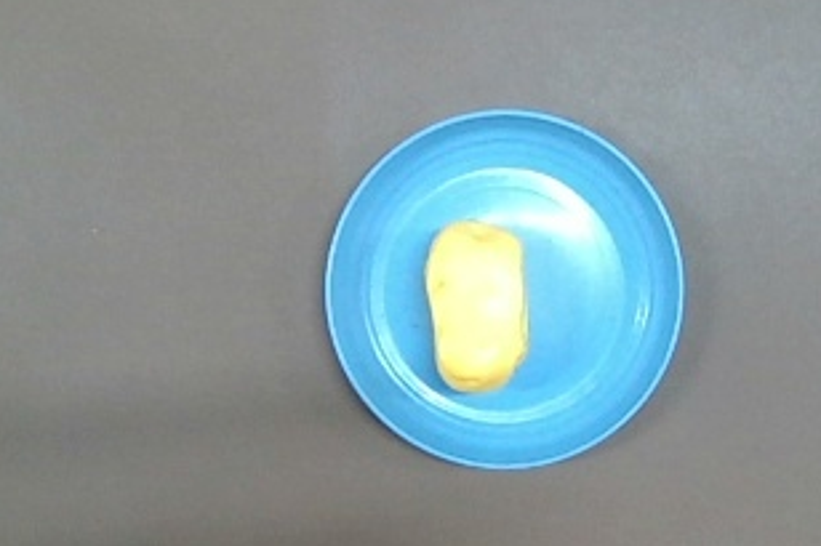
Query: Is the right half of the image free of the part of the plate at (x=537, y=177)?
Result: no
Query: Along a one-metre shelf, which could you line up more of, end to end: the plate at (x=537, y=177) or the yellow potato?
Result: the yellow potato
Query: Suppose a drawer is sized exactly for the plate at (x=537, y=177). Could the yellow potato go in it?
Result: yes
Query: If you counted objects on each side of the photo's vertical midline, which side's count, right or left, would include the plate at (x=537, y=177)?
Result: right
